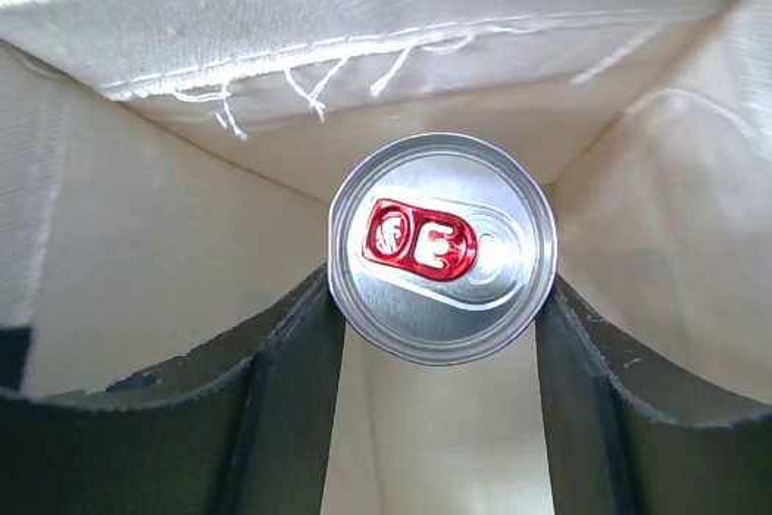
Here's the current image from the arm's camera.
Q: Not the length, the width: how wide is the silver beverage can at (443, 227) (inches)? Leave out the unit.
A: 2.0
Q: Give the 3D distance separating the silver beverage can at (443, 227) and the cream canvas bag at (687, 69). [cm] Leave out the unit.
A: 6.3
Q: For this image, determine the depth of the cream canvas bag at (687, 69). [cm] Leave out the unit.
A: 12.4
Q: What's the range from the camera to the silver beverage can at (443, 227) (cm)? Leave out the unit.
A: 12.7
